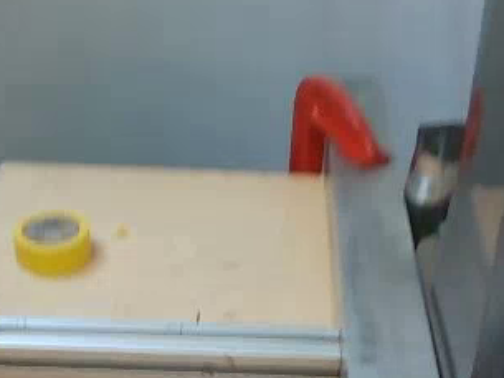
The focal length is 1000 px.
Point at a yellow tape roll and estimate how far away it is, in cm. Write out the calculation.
Position in the image: (52, 241)
Endpoints: (14, 243), (90, 243)
Size in pixels = 90 - 14 = 76 px
True size ≈ 5.5 cm
Depth = focal length * true size / size in pixels = 1000 * 5.5 / 76 = 72.4 cm
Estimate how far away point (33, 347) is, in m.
0.628
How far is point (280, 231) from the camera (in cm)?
78.4
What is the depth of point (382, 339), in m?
0.597
